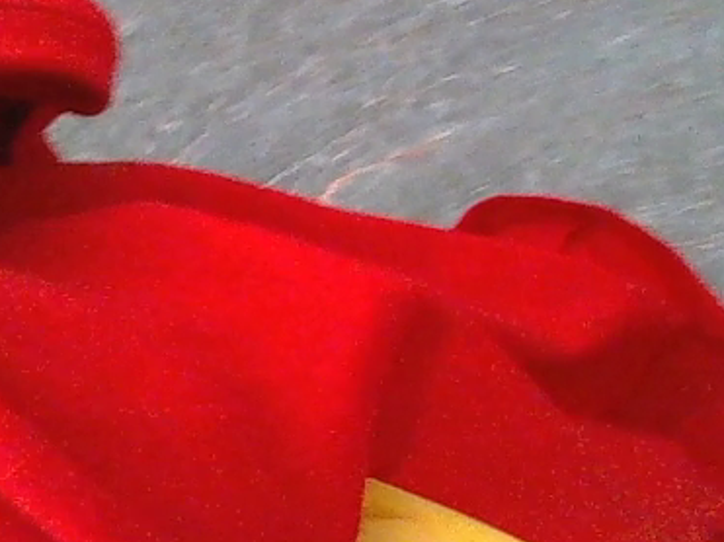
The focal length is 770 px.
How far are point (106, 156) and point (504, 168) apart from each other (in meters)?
0.330

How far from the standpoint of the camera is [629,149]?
0.377m

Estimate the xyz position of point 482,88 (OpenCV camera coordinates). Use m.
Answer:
(0.068, -0.104, 0.431)

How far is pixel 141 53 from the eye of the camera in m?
0.609

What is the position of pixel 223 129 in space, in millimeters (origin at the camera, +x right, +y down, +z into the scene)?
(-98, -100, 527)

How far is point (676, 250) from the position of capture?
13.71 inches

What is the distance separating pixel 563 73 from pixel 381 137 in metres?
0.110

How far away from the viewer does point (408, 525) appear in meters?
0.078

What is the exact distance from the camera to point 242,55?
545 mm

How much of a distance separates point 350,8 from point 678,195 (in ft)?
0.842

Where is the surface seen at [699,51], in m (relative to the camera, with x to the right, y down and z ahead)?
(0.165, -0.108, 0.375)

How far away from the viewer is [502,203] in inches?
15.31

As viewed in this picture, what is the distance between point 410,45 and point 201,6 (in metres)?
0.213

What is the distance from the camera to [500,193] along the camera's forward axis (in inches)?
15.87

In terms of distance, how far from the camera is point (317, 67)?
0.502m

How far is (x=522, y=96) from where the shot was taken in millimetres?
417
